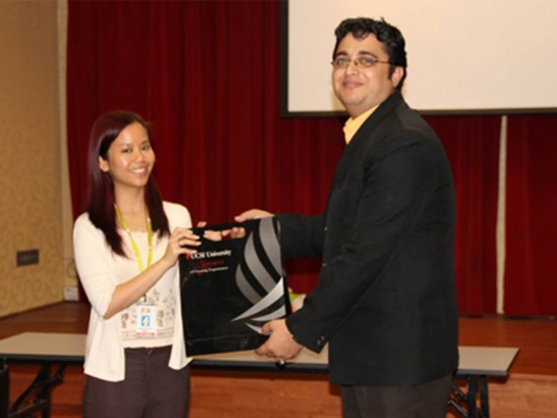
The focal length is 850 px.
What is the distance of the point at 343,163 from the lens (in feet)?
7.15

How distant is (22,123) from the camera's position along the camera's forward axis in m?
6.90

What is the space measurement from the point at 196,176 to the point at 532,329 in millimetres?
2840

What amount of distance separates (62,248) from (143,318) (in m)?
5.22

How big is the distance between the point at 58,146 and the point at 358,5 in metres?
3.02

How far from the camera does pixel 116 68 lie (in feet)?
23.1

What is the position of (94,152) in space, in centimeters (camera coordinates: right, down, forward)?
(-56, -17, 256)

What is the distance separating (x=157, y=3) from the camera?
6871 mm

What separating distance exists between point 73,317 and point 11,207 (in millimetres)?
1040

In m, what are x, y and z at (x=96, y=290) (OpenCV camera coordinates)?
(-0.52, 0.23, 2.42)

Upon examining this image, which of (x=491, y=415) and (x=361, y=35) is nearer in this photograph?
(x=361, y=35)

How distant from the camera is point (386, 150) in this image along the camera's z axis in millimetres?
2039

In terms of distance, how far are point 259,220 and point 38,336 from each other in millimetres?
1530

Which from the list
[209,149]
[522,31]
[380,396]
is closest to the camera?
[380,396]

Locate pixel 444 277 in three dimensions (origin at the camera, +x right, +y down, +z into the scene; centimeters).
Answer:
(41, 17, 211)

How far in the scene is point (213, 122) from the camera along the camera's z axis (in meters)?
6.84

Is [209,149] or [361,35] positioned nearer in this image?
[361,35]

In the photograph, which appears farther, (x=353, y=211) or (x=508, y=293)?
(x=508, y=293)

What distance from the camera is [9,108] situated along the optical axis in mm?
6705

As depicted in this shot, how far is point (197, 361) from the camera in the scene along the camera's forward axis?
3064 mm

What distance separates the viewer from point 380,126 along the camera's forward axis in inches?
83.4

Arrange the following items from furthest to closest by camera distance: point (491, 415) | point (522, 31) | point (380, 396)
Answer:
point (522, 31) > point (491, 415) > point (380, 396)

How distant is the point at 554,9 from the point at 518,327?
7.01ft
